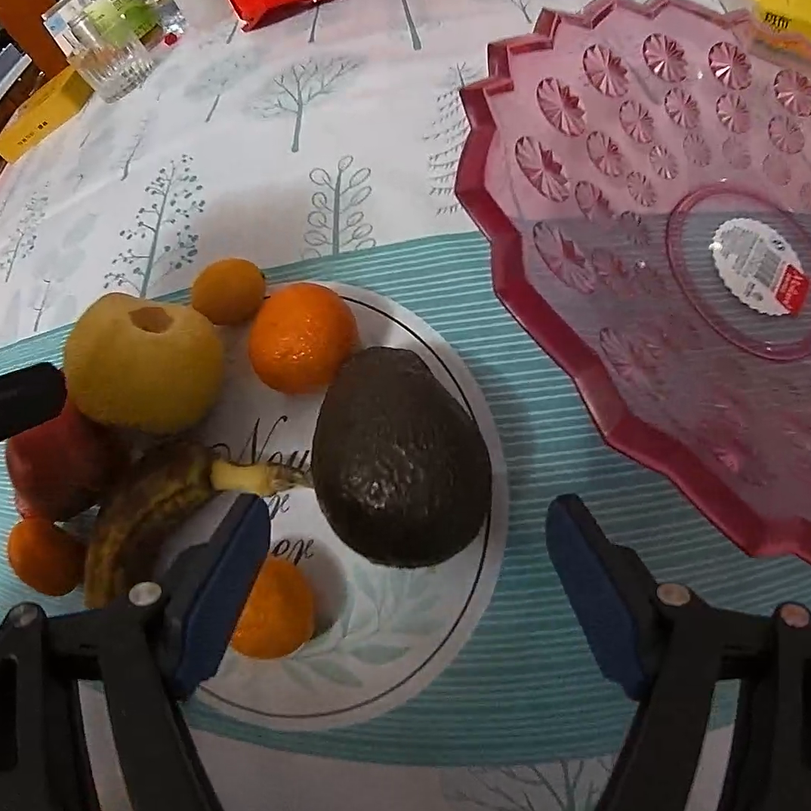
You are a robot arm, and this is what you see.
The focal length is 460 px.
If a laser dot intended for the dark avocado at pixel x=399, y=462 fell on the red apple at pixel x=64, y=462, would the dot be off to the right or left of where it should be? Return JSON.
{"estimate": "left"}
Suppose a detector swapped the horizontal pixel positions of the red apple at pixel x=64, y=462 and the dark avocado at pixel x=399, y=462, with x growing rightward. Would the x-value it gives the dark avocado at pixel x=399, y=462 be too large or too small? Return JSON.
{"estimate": "too small"}
